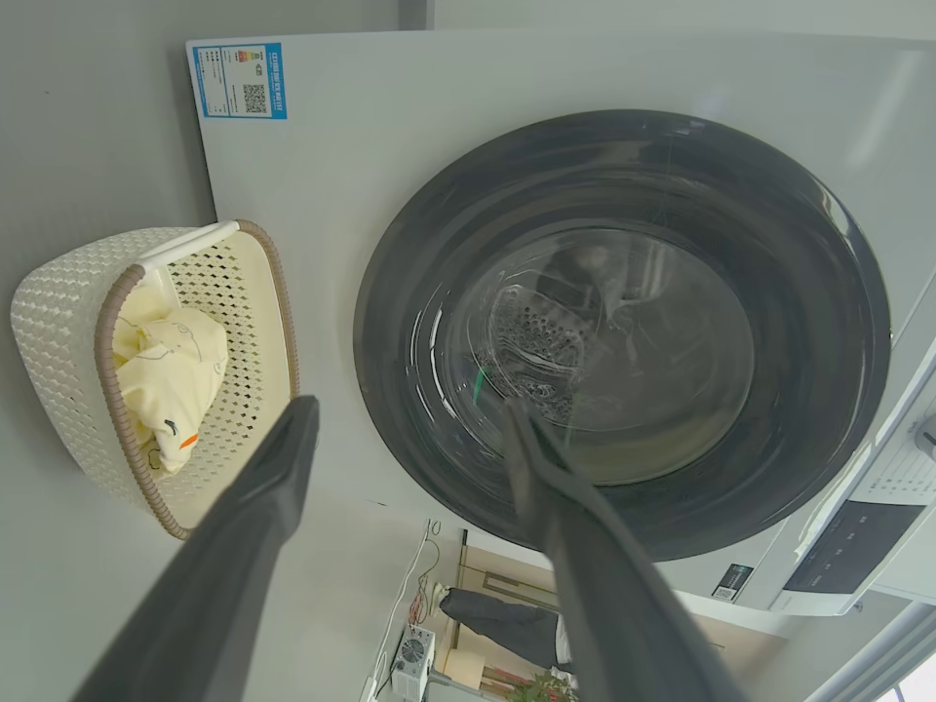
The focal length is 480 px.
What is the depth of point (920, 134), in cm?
30.6
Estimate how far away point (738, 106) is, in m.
0.335
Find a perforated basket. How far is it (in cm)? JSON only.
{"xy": [215, 259], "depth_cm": 47.3}
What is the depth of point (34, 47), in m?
0.378
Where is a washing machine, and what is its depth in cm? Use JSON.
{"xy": [666, 230], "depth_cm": 39.2}
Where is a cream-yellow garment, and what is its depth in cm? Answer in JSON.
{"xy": [172, 373], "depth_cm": 44.1}
